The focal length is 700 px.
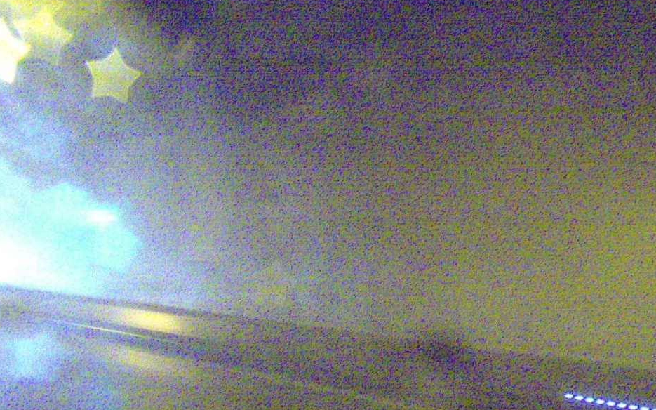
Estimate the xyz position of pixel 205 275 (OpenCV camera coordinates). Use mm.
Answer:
(-1701, 954, 9696)

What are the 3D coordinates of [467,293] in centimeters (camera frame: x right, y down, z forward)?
(139, 85, 696)

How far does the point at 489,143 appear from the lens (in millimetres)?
6938

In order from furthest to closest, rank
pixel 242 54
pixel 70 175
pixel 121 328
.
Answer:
pixel 70 175 > pixel 121 328 > pixel 242 54

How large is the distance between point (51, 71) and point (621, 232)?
972 cm

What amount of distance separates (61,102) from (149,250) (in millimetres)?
3408

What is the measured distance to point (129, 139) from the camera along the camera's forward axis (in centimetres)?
1106

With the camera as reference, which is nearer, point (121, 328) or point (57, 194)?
point (121, 328)

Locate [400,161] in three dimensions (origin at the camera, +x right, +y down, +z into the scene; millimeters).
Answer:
(792, -467, 7684)

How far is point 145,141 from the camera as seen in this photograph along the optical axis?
1073 cm

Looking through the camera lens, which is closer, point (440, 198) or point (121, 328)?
point (440, 198)

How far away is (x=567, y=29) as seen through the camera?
636cm

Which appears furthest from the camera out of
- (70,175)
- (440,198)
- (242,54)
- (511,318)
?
(70,175)

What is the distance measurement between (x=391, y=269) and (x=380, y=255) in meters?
0.23

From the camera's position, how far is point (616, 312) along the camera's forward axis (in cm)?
601

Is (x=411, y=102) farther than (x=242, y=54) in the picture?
No

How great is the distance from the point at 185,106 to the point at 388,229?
393 cm

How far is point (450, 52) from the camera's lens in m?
7.15

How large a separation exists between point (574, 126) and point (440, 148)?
1433 mm

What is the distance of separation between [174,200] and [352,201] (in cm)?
337

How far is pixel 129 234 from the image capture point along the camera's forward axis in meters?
11.0

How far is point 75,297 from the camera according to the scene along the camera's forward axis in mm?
11649

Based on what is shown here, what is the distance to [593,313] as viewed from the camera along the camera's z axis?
6.17 m
